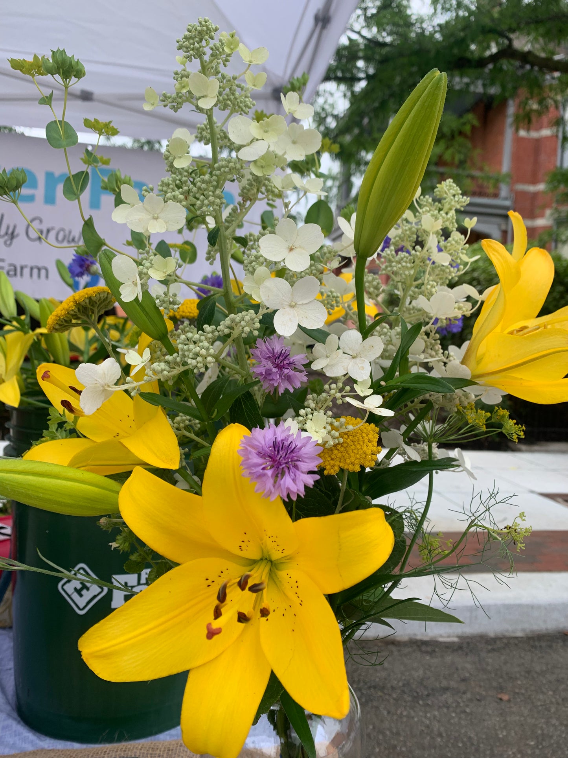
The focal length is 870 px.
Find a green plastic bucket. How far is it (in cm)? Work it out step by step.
Position in the image: (61, 629)
Endpoints: (10, 420), (108, 740)
Apparent size = sqrt((108 - 10)^2 + (740 - 420)^2) = 335 px
True size ≈ 31.9 cm
Distance from the camera = focal length * true size / apparent size = 870 * 31.9 / 335 = 82.8 cm
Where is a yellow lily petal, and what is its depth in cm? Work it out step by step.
Position in the image: (164, 626)
Endpoints: (92, 668), (241, 573)
Apparent size = sqrt((241 - 92)^2 + (668 - 573)^2) = 177 px
True size ≈ 8.8 cm
Distance from the camera = focal length * true size / apparent size = 870 * 8.8 / 177 = 43.3 cm
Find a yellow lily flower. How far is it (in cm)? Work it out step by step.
Position in the image: (105, 430)
Endpoints: (40, 386), (178, 457)
Apparent size = sqrt((178 - 40)^2 + (457 - 386)^2) = 155 px
True size ≈ 8.6 cm
Distance from the camera = focal length * true size / apparent size = 870 * 8.6 / 155 = 48.3 cm
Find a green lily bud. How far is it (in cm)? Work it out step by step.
Position in the image: (399, 164)
Endpoints: (358, 255), (438, 71)
Apparent size = sqrt((438 - 358)^2 + (255 - 71)^2) = 201 px
True size ≈ 10.5 cm
Distance from the camera = focal length * true size / apparent size = 870 * 10.5 / 201 = 45.4 cm
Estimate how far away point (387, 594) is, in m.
0.483
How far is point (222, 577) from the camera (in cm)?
45.4
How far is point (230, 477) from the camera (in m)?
0.422
